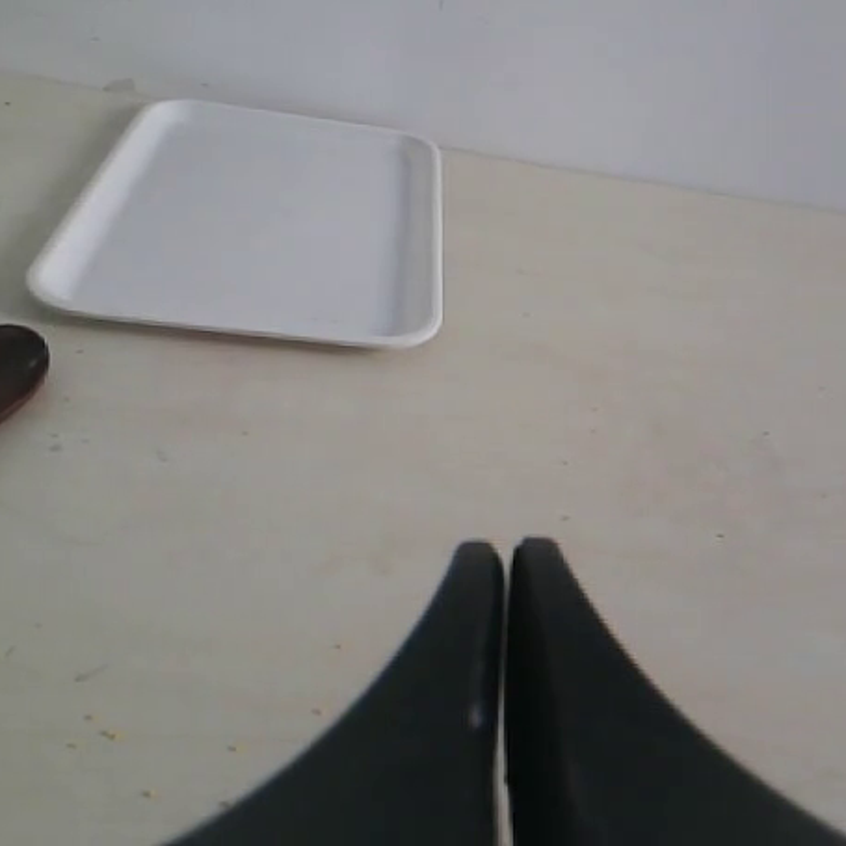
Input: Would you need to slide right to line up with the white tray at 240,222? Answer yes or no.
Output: no
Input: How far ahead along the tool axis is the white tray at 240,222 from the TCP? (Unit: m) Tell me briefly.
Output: Close to 0.422 m.
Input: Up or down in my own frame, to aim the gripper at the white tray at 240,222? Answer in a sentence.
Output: It's down.
